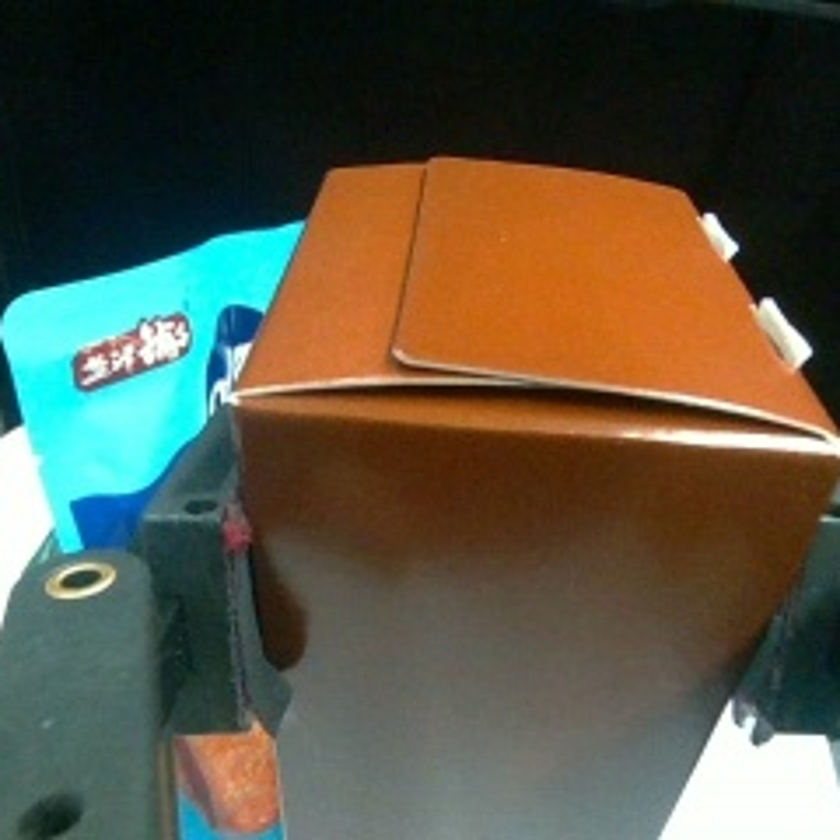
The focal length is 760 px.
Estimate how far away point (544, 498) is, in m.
0.072
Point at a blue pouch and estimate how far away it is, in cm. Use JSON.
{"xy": [141, 390], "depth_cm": 20.8}
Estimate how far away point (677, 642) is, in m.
0.082
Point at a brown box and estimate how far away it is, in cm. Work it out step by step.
Location: (544, 526)
Endpoints: (246, 498), (827, 498)
Size in the image = 827 - 246 = 581 px
Physical size ≈ 5.6 cm
Distance = focal length × physical size / size in the image = 760 × 5.6 / 581 = 7.3 cm
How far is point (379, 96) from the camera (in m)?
1.007
